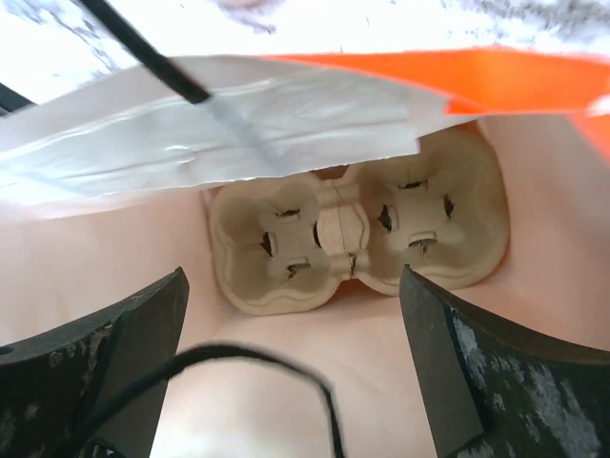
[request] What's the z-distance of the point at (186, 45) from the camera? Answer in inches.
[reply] 13.3
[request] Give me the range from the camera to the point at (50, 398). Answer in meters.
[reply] 0.071
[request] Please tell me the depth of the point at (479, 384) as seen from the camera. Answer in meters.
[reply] 0.081
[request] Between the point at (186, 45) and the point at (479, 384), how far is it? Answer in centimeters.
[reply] 35.8
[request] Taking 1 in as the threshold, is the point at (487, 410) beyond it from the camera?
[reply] yes
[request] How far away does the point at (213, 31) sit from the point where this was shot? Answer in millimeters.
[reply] 327
